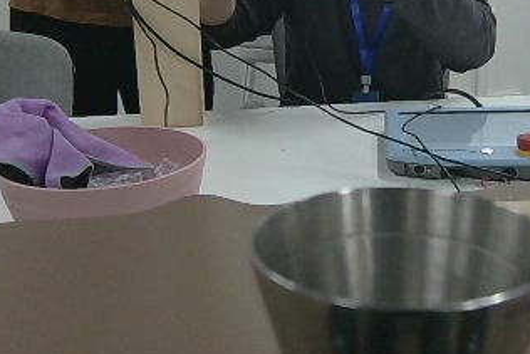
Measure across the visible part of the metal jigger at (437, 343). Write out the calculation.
True size ~ 4.4 cm
Edges: (279, 343), (527, 343)
Size in the image = 527 - 279 = 248 px
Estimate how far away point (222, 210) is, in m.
0.59
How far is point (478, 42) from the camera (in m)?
1.28
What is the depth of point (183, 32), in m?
1.16
